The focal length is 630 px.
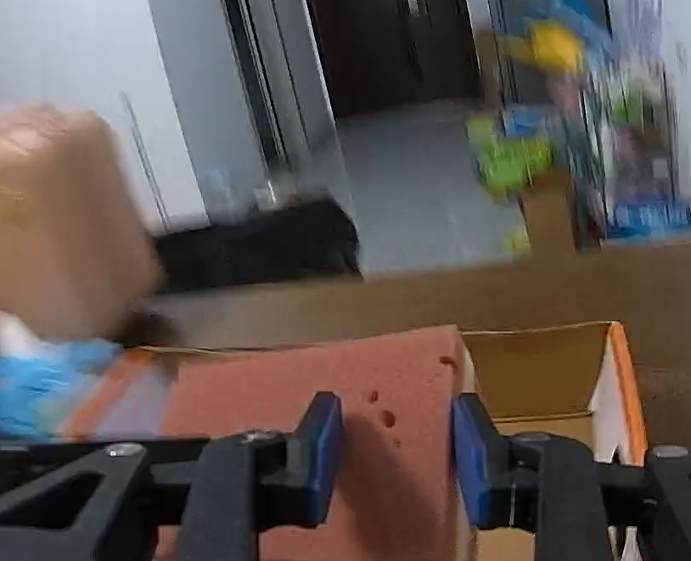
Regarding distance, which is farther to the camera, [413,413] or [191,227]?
[191,227]

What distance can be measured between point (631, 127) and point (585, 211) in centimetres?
41.4

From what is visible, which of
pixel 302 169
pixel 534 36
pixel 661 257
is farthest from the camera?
pixel 302 169

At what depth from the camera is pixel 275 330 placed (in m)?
0.578

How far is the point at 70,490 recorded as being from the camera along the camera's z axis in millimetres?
82

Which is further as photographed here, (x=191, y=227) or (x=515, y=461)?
(x=191, y=227)

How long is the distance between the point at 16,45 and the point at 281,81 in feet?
5.963

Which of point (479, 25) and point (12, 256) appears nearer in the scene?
point (12, 256)

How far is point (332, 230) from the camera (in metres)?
1.226

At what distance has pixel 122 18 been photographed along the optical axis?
255.5 cm

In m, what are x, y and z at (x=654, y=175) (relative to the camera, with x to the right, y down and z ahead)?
(0.995, -0.338, 1.847)

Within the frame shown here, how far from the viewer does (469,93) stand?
4515 mm

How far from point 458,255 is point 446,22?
2.664 meters

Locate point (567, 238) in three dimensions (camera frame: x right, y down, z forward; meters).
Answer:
(0.739, -0.140, 2.018)

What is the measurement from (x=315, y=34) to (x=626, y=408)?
4.721 m

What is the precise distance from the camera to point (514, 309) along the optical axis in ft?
1.675

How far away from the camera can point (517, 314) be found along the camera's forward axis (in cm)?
50.2

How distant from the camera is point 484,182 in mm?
2845

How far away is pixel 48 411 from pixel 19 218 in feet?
0.606

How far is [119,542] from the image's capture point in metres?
0.073

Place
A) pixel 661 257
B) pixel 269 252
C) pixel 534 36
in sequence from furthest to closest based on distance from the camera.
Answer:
pixel 534 36 → pixel 269 252 → pixel 661 257

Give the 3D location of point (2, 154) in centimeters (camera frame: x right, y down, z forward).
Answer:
(-31.5, -11.1, 50.7)

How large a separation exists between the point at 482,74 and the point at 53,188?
415.3 centimetres
